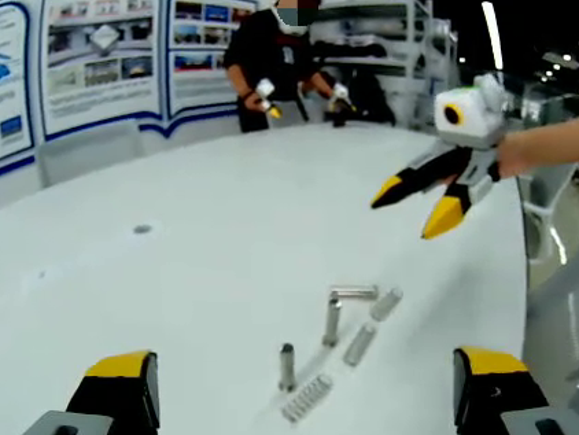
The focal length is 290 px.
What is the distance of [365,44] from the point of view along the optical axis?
216.5 centimetres

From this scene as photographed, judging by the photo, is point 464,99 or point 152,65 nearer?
point 464,99

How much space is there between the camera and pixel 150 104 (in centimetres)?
195.7

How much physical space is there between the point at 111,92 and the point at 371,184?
6.433ft

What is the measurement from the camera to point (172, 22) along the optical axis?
1788 millimetres

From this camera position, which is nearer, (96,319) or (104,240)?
(96,319)

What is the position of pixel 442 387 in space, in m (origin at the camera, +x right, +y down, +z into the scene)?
(0.145, 0.164, 0.215)

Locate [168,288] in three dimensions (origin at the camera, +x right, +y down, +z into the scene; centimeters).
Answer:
(-16.0, 9.3, 35.2)

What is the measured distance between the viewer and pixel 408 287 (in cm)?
35.7

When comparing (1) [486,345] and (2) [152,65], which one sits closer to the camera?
(1) [486,345]

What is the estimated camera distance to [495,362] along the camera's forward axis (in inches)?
3.01

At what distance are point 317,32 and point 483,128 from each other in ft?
11.176

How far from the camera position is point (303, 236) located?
18.87 inches

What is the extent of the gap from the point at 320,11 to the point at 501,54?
3.713 metres

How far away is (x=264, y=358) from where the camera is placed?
26.2 cm

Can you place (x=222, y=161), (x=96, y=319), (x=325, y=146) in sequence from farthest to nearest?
(x=325, y=146)
(x=222, y=161)
(x=96, y=319)

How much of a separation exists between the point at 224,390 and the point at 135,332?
5.09 inches

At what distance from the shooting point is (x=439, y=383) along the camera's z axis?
22.0cm

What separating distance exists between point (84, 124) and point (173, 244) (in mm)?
1846

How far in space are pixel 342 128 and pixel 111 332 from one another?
1506 mm

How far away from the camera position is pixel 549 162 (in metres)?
0.252

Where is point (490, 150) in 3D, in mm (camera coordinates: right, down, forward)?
(220, -75, 259)

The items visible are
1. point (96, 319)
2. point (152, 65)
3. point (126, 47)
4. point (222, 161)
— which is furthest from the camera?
point (152, 65)
